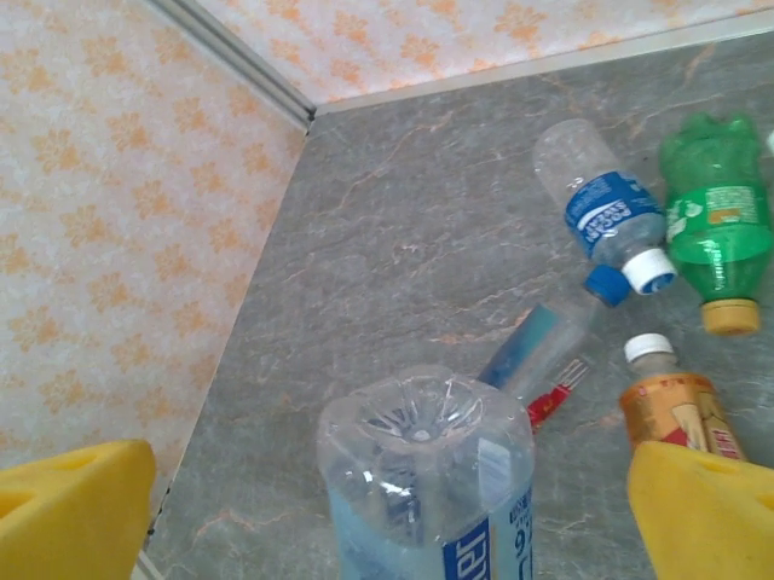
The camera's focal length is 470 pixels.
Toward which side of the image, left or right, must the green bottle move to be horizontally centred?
left
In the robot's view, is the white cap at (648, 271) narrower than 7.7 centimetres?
yes
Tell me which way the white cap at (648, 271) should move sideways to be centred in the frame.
left
